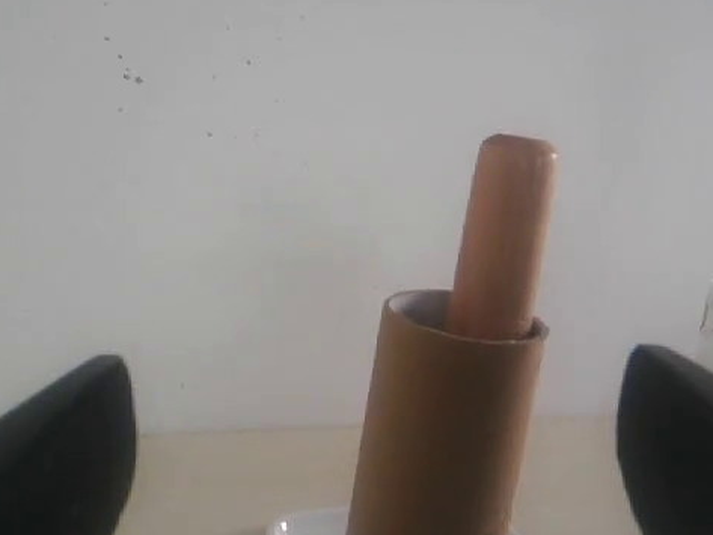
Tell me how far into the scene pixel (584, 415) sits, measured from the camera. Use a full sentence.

The distance from the camera to pixel (584, 415) is 0.880 metres.

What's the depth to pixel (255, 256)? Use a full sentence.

From where the picture was taken, pixel (255, 256) is about 0.695 metres away.

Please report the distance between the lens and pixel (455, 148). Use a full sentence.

In camera coordinates, pixel (455, 148) has a depth of 0.732 metres.

